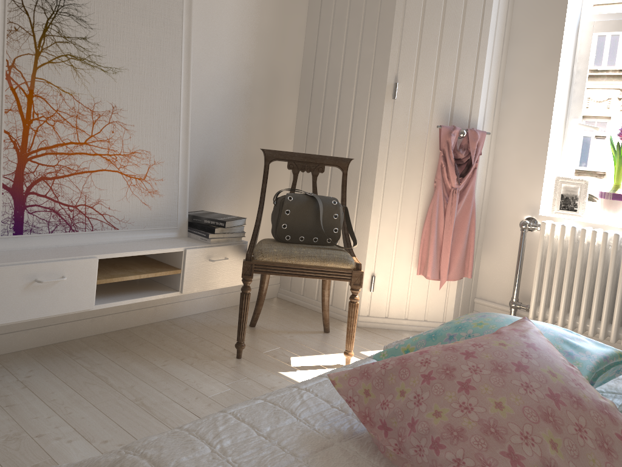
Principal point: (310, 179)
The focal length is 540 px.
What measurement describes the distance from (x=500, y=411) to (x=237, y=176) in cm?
235

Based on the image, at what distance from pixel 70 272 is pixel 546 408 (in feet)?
5.54

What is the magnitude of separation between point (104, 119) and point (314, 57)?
4.48 ft

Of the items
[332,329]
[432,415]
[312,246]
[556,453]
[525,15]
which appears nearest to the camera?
[556,453]

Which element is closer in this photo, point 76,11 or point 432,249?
point 76,11

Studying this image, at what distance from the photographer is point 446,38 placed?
2816mm

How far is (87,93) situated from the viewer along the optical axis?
6.99ft

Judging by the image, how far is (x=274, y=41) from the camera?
9.82ft

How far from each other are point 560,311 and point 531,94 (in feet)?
3.82

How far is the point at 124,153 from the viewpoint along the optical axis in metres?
2.26

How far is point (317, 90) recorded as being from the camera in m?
3.11

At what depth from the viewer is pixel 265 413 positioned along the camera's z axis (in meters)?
0.84

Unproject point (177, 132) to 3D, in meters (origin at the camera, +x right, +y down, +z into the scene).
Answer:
(-0.61, -0.22, 2.46)

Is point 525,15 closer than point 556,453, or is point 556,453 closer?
point 556,453

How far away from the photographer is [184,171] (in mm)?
2489

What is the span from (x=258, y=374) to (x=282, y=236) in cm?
59

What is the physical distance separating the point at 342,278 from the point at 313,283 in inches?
31.8

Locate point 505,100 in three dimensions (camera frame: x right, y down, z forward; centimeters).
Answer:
(111, -45, 306)

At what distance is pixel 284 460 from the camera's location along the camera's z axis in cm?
71

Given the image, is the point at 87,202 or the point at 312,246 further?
the point at 312,246

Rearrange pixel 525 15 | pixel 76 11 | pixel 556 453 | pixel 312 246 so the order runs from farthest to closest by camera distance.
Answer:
pixel 525 15 → pixel 312 246 → pixel 76 11 → pixel 556 453

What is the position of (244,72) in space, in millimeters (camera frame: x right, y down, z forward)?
(-354, -571, 2854)

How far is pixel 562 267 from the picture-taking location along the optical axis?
2.73 metres
